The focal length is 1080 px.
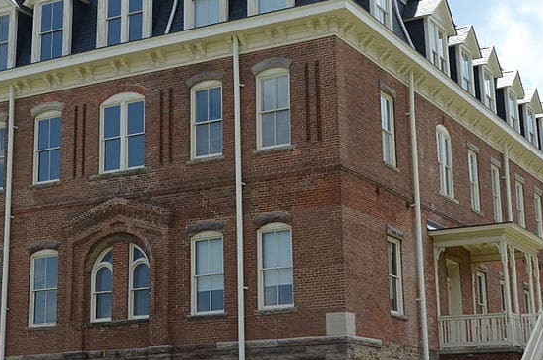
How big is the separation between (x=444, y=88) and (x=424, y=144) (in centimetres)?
216

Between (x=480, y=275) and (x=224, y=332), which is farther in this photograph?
(x=480, y=275)

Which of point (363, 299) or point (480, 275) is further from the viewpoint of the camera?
point (480, 275)

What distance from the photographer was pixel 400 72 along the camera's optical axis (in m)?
29.8

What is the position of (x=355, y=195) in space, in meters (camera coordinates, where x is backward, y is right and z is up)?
(-26.31, 2.04, -0.37)

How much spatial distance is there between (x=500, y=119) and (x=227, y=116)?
12.4m

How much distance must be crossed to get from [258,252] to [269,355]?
2510 mm

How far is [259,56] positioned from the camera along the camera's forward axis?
1074 inches

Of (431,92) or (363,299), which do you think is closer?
(363,299)

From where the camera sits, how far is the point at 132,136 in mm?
29002

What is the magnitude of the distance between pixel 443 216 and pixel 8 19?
14051 millimetres

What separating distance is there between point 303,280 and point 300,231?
1.18 m

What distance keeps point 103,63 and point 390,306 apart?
33.2 ft

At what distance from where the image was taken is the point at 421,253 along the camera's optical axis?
29.0 meters

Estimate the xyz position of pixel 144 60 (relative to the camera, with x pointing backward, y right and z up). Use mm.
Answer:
(-28957, -3443, 3228)

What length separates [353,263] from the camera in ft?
84.6

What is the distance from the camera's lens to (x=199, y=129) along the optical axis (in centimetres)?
2804

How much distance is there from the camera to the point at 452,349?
2893 centimetres

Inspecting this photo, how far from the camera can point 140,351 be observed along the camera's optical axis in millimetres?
27496

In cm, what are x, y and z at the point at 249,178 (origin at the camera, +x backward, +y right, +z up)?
(-2681, -55, 4)

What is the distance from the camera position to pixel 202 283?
89.3 feet
